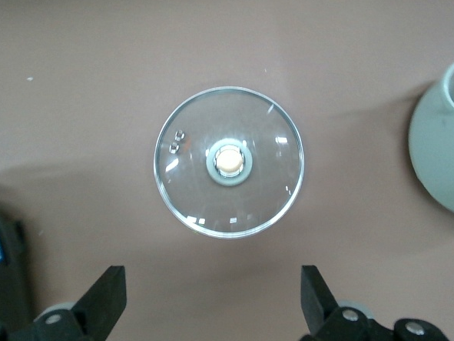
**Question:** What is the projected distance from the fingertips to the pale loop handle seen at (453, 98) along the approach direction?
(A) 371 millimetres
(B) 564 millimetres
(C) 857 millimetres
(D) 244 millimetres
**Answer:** D

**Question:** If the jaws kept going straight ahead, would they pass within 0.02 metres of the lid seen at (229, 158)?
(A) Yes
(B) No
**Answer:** B

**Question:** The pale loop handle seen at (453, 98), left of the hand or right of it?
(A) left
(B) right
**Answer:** B

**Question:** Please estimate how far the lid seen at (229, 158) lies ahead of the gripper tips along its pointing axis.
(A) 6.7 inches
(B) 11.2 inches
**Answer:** B

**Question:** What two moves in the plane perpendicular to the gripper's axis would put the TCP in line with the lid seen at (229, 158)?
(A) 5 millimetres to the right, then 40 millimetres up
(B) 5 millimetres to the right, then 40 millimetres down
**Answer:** A

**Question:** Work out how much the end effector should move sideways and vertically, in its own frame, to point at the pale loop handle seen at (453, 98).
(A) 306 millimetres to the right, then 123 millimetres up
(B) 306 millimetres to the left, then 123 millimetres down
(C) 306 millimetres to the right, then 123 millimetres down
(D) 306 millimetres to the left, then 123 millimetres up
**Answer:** A

